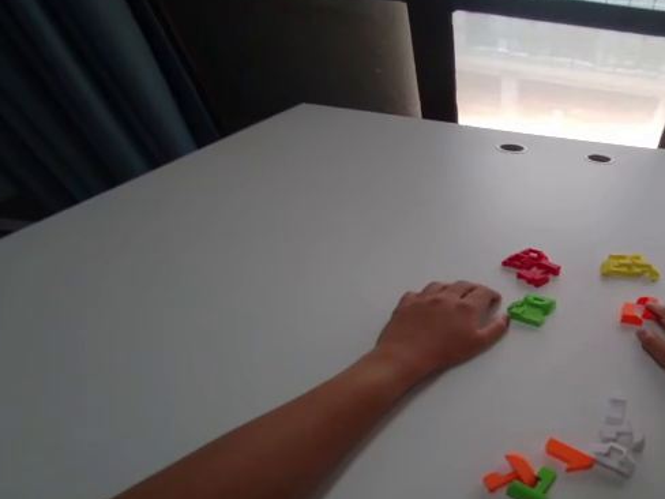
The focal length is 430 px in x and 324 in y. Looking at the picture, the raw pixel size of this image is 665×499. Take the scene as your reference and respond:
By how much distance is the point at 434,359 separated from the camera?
384 mm

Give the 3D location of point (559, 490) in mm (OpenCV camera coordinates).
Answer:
(147, 241, 258)

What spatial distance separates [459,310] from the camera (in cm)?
41.7

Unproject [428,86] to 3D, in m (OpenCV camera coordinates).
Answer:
(0.314, -0.717, 1.618)

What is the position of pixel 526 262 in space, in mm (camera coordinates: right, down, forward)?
(225, 12, 526)

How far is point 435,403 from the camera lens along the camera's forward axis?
352 millimetres

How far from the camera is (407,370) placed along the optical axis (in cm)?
36.6

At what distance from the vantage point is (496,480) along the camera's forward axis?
0.273 metres

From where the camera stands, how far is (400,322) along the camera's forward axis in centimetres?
42.9

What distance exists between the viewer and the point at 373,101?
66.86 inches

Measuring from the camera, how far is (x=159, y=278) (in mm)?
1261

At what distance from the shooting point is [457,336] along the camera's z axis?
39.8 cm
